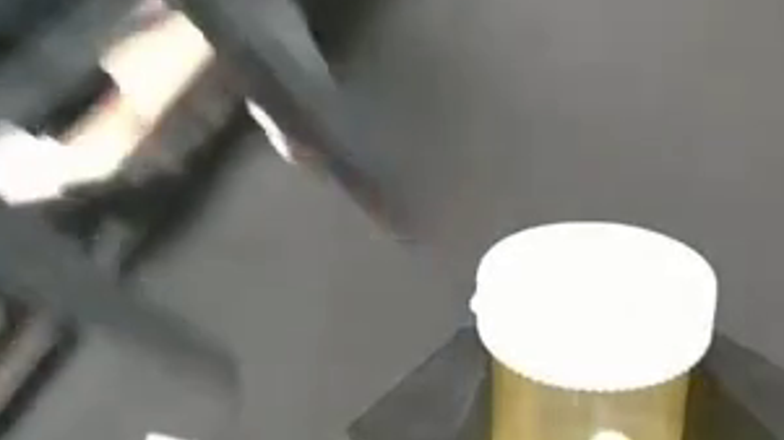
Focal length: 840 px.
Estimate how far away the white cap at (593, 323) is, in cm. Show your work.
Physical size ≈ 2.0 cm
Edges: (593, 222), (593, 389)
Size in pixels = 389 - 222 = 167 px
Depth = focal length · physical size / size in pixels = 840 · 2.0 / 167 = 10.1 cm
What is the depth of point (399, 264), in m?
0.389
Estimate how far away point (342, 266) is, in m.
0.407
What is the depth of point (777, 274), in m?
0.296
